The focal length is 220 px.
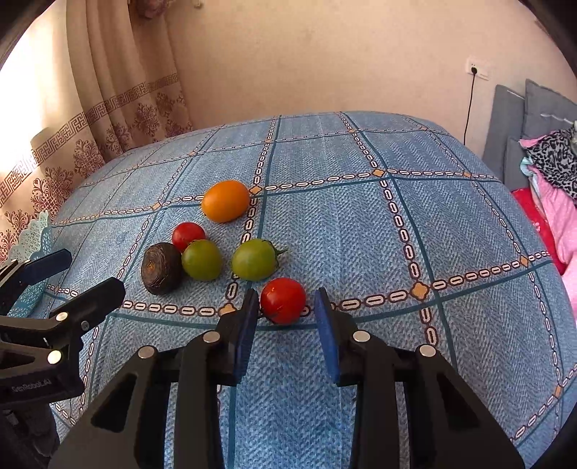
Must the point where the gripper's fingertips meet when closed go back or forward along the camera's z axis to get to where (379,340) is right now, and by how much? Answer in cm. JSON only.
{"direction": "back", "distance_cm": 5.5}

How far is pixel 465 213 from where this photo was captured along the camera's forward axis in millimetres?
156

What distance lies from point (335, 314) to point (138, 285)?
162 mm

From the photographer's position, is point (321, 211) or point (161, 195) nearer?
point (321, 211)

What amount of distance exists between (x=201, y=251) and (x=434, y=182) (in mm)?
229

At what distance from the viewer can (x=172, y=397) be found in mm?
94

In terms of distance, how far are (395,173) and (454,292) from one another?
0.14 m

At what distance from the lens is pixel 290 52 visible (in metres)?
0.71

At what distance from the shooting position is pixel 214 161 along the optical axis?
0.926ft

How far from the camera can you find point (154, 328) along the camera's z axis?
0.13 m

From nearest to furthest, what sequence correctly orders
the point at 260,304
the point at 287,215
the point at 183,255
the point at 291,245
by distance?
1. the point at 260,304
2. the point at 183,255
3. the point at 291,245
4. the point at 287,215

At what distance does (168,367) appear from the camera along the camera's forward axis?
0.207 feet

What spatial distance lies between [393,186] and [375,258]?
0.09 m

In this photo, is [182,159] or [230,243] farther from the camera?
[182,159]

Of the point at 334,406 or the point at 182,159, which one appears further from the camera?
the point at 182,159

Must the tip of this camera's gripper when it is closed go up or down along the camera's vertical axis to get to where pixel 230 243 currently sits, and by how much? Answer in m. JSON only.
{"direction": "up", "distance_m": 0.032}

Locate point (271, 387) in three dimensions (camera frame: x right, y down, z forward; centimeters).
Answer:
(-0.8, 8.1, 10.1)

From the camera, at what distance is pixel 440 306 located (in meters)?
0.11

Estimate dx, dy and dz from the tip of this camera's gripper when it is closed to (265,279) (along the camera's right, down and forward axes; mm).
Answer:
(-15, -8, 20)

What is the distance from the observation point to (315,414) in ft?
0.29

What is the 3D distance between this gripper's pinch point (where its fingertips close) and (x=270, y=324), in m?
0.02

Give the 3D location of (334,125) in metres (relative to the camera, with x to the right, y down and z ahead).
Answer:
(0.078, -0.184, 0.325)

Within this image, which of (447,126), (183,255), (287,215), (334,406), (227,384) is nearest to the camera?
(227,384)

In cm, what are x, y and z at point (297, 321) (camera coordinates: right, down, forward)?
(0.7, 5.0, 12.6)

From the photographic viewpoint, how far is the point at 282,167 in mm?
242

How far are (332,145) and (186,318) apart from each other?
9.97 inches

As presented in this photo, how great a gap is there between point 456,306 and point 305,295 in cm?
10.0
